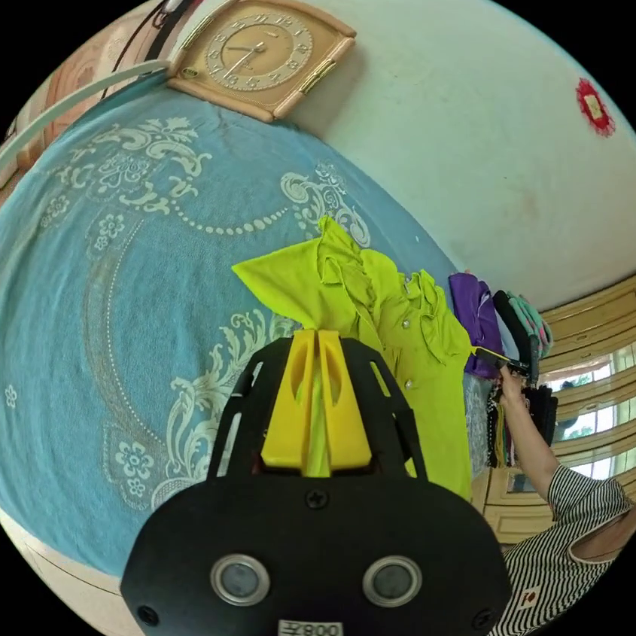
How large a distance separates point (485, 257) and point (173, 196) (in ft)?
3.898

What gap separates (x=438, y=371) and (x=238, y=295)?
1.566 feet

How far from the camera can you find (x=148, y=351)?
166 millimetres

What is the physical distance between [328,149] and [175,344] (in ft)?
2.069

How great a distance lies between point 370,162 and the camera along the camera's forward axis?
572mm

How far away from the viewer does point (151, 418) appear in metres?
0.147

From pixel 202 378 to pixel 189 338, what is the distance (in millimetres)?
44

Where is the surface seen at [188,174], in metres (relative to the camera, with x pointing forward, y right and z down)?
(0.245, -0.193, -0.223)

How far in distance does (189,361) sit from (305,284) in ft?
0.576

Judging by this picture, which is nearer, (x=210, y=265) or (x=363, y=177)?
(x=210, y=265)

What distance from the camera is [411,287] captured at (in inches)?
19.46

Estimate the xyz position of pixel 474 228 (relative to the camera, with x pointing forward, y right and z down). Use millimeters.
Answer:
(709, 652, -392)

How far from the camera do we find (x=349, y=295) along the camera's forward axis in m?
0.324

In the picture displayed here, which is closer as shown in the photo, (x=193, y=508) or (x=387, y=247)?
(x=193, y=508)

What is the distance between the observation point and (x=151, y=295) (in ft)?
0.598

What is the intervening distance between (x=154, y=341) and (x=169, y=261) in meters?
0.093

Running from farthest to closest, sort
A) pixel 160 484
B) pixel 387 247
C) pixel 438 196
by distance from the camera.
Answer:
pixel 438 196
pixel 387 247
pixel 160 484

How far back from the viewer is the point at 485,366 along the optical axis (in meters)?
0.590

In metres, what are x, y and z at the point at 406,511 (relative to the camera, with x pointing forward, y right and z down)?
(0.038, 0.024, 0.050)

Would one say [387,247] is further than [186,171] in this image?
Yes

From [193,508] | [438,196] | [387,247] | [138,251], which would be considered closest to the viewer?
[193,508]

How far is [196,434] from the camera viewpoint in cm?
16.6

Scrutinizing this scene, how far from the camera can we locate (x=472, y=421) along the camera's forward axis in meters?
0.570
